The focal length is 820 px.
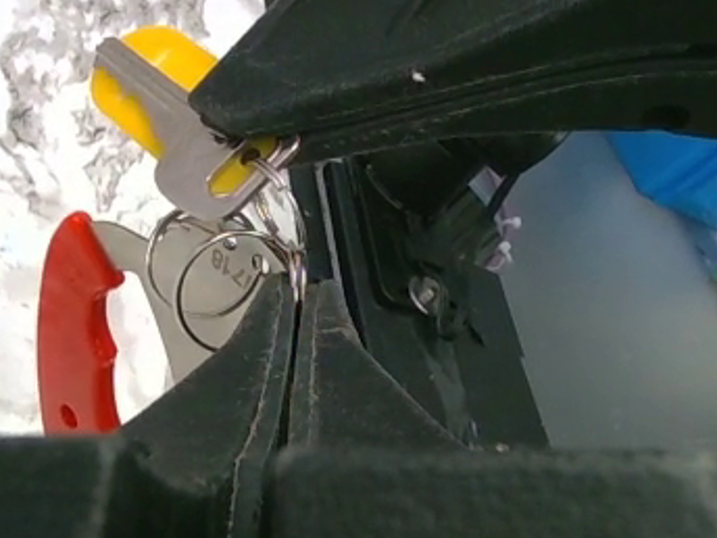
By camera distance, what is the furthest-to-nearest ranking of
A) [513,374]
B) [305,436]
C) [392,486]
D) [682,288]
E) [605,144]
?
[605,144]
[682,288]
[513,374]
[305,436]
[392,486]

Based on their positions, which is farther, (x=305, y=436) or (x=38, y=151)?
(x=38, y=151)

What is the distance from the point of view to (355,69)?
133 millimetres

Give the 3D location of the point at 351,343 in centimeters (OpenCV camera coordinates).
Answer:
(-0.1, 1.0, 11.0)

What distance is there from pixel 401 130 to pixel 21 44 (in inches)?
13.48

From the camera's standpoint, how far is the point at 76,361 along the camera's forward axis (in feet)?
0.658

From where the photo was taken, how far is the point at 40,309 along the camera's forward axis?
20.2cm

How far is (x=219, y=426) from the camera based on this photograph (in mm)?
82

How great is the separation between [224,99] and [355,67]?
23 mm

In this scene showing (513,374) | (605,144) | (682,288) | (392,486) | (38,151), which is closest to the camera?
(392,486)

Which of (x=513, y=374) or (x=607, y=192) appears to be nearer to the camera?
(x=513, y=374)

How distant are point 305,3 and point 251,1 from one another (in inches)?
18.45

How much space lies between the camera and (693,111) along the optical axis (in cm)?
14.0

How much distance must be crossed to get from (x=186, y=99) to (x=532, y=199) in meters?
0.549

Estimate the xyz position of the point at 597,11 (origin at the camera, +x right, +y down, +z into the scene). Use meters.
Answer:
(0.037, -0.039, 0.123)

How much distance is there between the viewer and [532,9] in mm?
124

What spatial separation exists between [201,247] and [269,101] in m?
0.041

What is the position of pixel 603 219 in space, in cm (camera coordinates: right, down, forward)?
(21.4, -4.4, 71.9)

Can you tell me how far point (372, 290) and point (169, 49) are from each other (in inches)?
12.74

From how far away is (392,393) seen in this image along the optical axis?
0.093 metres

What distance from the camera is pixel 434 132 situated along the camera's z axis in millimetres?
142

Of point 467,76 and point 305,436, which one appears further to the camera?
point 467,76

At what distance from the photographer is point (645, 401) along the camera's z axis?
584 mm
